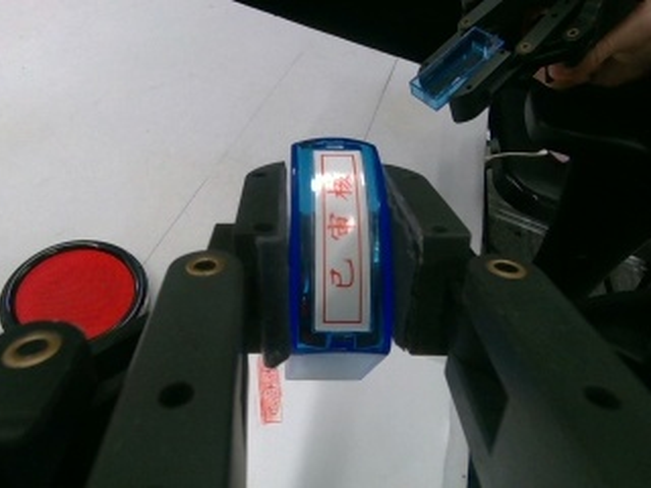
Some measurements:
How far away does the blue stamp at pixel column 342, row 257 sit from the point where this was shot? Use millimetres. 85
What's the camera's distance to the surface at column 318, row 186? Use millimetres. 86
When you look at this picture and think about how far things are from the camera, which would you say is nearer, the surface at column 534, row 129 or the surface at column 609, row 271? surface at column 534, row 129
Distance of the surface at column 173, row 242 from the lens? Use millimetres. 263
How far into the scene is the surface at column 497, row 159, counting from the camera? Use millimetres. 831
